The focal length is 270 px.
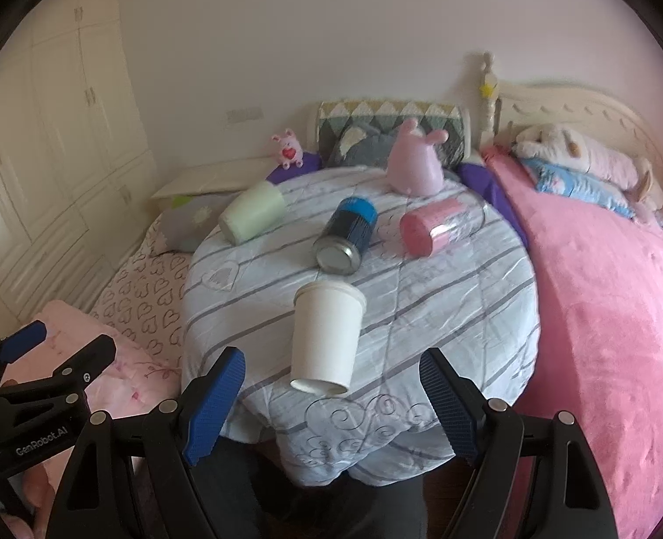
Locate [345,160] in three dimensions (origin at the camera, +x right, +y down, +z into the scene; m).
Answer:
(0.058, -0.450, 1.054)

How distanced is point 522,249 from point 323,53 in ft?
4.20

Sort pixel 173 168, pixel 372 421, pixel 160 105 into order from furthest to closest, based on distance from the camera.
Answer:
pixel 173 168 → pixel 160 105 → pixel 372 421

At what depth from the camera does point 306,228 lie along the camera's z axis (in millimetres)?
446

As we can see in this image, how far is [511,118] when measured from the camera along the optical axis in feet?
3.08

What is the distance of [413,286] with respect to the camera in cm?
32.5

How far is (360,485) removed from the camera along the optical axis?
0.31 m

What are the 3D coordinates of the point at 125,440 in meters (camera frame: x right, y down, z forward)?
(-0.066, 0.053, 0.053)

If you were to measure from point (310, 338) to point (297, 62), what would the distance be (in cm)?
142.3

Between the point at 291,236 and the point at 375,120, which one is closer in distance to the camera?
the point at 291,236

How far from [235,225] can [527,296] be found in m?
0.44

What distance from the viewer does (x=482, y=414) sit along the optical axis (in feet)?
0.21

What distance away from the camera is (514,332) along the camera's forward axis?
0.26 meters

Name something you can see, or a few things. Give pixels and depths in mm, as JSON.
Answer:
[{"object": "white paper cup", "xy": [325, 338], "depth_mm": 225}, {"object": "pink cup", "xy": [431, 228], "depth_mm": 324}, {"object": "blue can", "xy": [345, 234], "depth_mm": 329}, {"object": "round counter", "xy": [468, 305], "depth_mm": 291}]

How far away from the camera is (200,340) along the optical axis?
12.00 inches

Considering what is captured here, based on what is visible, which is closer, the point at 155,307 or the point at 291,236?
the point at 291,236

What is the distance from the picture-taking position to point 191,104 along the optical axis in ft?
4.43

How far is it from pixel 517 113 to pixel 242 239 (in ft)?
4.42
